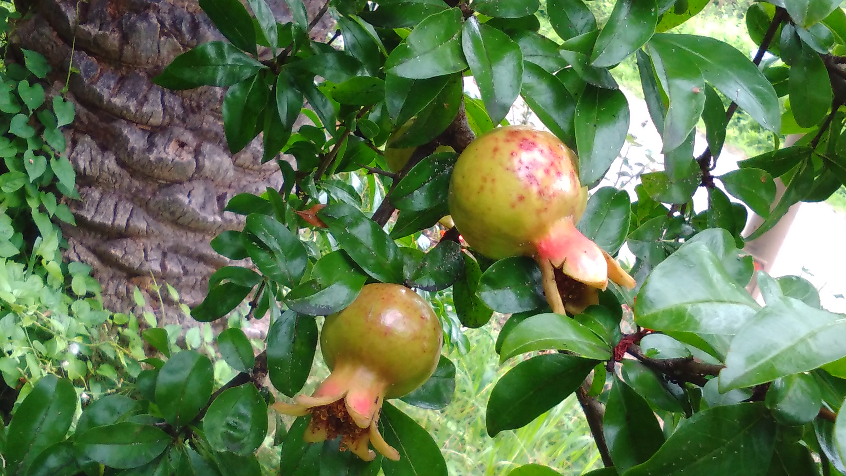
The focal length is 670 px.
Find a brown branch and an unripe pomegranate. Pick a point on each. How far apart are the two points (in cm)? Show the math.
Brown branch: at (733, 107), depth ≈ 34.2 cm
Unripe pomegranate: at (530, 212), depth ≈ 24.0 cm
Gap in the image plane ≈ 13.4 cm
Depth gap = 34.2 - 24.0 = 10.2 cm
Total distance = sqrt(gap in the image plane^2 + depth gap^2) = sqrt(13.4^2 + 10.2^2) = 16.8 cm
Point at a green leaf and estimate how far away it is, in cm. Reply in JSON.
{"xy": [727, 74], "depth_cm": 24.9}
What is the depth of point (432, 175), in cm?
27.0
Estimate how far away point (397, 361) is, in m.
0.26
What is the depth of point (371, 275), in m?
0.27
